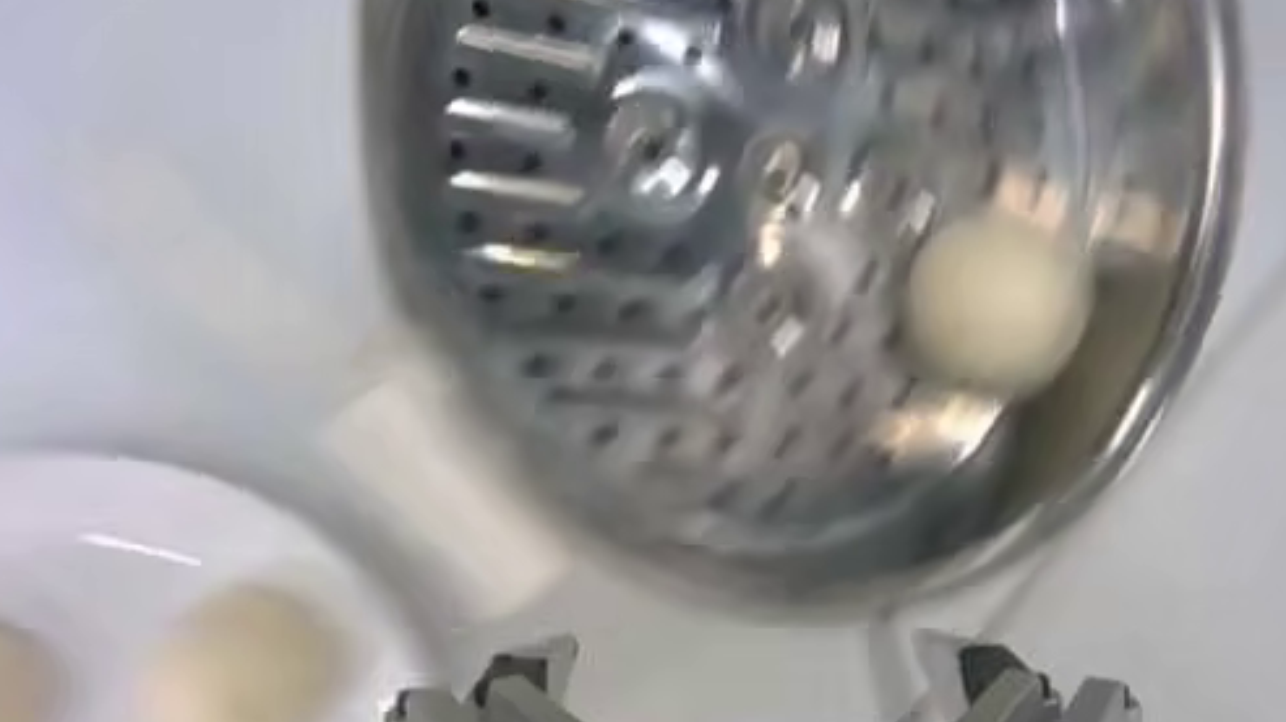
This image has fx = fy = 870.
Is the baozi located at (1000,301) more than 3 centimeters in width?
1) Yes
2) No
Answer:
1)
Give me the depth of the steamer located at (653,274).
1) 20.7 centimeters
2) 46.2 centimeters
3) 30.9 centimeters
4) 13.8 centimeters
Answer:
3)
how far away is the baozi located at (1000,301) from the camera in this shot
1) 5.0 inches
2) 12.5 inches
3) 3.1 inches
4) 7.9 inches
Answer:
2)
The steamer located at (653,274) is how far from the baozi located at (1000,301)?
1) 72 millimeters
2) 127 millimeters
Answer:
2)
